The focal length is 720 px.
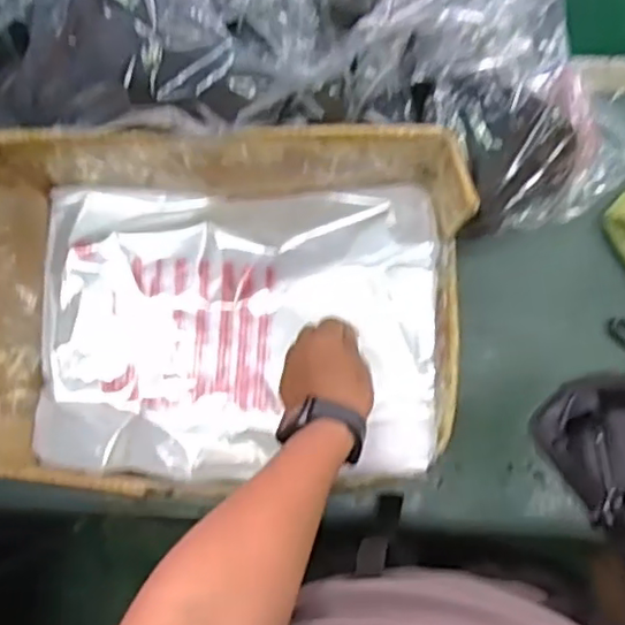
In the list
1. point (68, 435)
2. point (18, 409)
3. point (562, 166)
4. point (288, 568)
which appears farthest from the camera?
point (562, 166)

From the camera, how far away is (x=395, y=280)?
0.75 metres

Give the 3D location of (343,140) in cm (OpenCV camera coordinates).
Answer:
(2.5, -14.2, 61.4)

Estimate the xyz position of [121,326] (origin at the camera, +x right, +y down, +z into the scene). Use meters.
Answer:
(-0.200, 0.015, 0.748)

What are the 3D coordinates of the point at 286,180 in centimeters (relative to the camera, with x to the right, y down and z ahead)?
(-2.7, -12.9, 72.0)

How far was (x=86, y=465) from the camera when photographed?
2.292ft

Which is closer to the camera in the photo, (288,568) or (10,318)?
(288,568)

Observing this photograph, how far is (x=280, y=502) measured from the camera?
20.19 inches

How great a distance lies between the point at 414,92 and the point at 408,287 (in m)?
0.20

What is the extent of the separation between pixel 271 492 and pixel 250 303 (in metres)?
0.28

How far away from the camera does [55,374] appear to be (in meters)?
0.72

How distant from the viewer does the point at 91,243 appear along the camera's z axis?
29.03 inches

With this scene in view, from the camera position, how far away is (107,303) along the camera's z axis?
74.8 cm

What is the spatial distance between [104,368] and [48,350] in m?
0.06

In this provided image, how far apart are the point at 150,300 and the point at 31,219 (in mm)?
140

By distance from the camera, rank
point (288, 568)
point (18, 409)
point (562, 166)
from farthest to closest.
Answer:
1. point (562, 166)
2. point (18, 409)
3. point (288, 568)

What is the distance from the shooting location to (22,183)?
678 millimetres

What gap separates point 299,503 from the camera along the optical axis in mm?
529

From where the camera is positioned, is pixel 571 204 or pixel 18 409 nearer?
pixel 18 409

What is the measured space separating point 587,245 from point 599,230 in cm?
2.0

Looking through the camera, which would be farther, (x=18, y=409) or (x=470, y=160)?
(x=470, y=160)

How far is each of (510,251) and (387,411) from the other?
8.96 inches

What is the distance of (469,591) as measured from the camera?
18.83 inches
